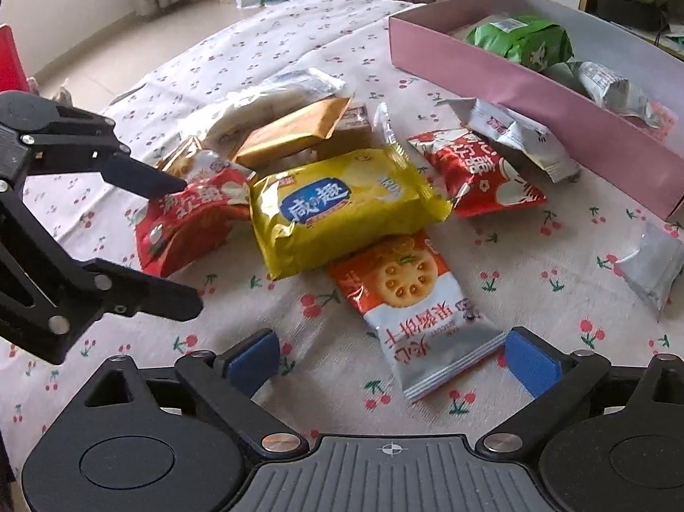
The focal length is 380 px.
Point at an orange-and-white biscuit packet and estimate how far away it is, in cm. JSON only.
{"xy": [412, 312], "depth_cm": 15.5}
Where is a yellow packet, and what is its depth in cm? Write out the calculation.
Location: (331, 210)
Endpoints: (254, 234), (424, 178)
Apparent size = √((424 − 254)² + (234 − 178)²) = 179 px
Physical size ≈ 8.7 cm
Depth = focal length × physical size / apparent size = 380 × 8.7 / 179 = 18.5 cm
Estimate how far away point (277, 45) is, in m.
0.361
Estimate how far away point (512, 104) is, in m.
0.242
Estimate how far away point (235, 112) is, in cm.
24.0
